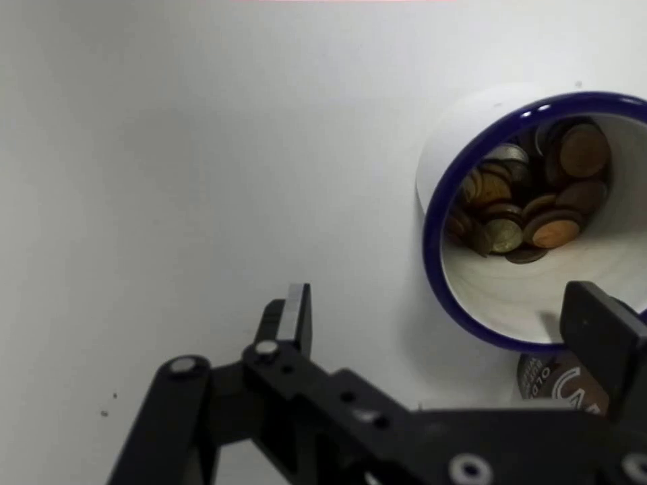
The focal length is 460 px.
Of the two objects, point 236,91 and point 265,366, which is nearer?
point 265,366

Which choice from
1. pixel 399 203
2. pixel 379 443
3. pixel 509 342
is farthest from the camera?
pixel 399 203

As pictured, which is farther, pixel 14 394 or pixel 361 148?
pixel 14 394

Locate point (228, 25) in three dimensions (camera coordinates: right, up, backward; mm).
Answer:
(-41, 95, -204)

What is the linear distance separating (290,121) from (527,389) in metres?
0.191

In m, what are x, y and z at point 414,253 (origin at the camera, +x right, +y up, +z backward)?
(0.049, -0.006, -0.242)

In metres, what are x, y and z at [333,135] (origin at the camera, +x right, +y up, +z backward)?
(0.005, 0.051, -0.220)

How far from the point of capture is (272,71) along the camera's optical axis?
0.689 ft

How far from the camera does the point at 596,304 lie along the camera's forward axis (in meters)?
0.137

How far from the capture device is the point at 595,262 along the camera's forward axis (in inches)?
7.43

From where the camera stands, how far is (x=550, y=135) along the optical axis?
0.188 m

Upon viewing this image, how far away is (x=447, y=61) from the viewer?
202 mm

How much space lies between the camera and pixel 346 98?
0.212m

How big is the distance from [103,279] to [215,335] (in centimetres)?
6.9

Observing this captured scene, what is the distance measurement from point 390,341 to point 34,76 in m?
0.224

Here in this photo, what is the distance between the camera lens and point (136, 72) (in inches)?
8.47

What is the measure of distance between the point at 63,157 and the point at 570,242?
0.808 ft

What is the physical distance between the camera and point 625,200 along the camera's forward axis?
7.07 inches

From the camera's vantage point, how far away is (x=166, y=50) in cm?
21.0

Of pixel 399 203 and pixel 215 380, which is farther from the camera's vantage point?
pixel 399 203

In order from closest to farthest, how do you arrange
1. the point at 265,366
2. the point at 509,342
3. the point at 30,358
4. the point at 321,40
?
the point at 265,366 < the point at 509,342 < the point at 321,40 < the point at 30,358

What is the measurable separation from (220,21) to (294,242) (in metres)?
0.109
